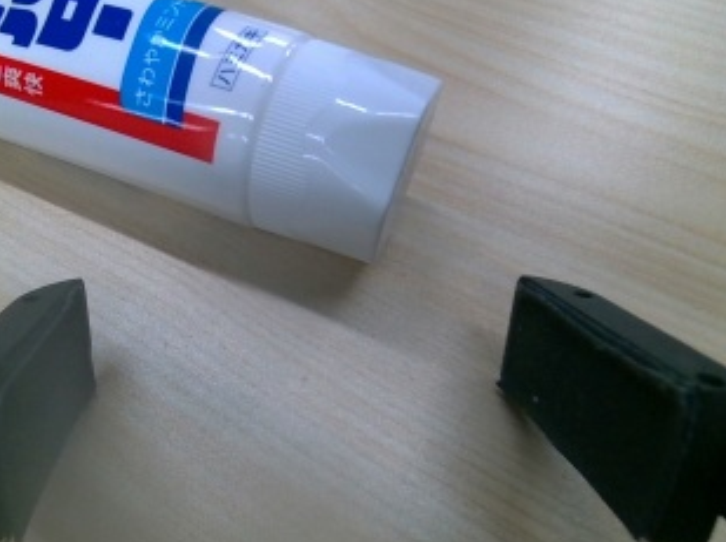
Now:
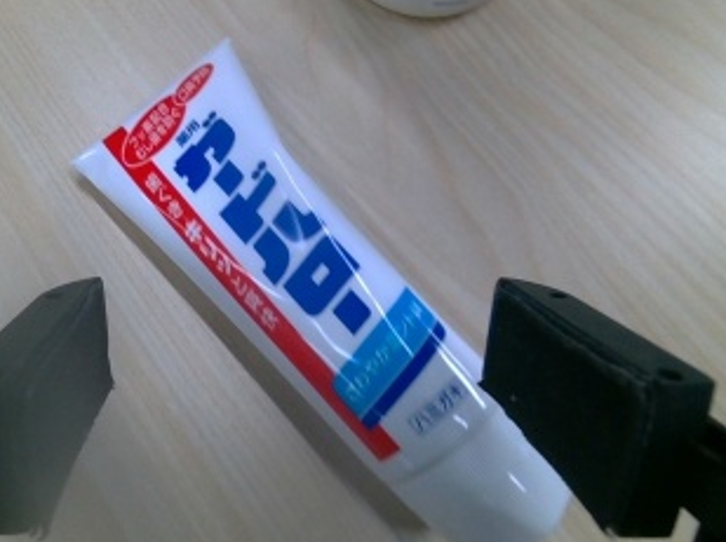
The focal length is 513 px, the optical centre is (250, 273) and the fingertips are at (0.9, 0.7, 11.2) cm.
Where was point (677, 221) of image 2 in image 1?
out of view
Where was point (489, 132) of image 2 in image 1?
out of view
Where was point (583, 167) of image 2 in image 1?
out of view
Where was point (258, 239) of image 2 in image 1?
[2, 22]
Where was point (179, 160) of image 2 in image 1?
out of view
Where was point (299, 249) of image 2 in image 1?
[43, 4]
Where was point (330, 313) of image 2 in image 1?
[90, 36]
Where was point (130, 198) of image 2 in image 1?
out of view
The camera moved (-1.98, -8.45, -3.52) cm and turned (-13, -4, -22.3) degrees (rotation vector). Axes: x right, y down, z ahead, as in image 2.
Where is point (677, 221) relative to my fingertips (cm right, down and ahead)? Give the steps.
In image 1: out of view, so can't triangulate
Estimated depth: about 17.4 cm
Right of the camera: about 14.7 cm
Down from the camera: about -1.8 cm
Offset = (right, down, depth) - fingertips = (14.7, -1.8, 17.4) - (0.9, 0.7, 11.2) = (13.8, -2.5, 6.2) cm
Between the fingers? no
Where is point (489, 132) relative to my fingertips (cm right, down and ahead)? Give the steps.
In image 1: out of view, so can't triangulate
Estimated depth: about 17.8 cm
Right of the camera = (x - centre x) * depth / focal length = (489 - 250) * 17.8 / 513 = 8.3 cm
Down from the camera = (y - centre y) * depth / focal length = (132 - 273) * 17.8 / 513 = -4.9 cm
Offset = (right, down, depth) - fingertips = (8.3, -4.9, 17.8) - (0.9, 0.7, 11.2) = (7.4, -5.6, 6.6) cm
Between the fingers? no
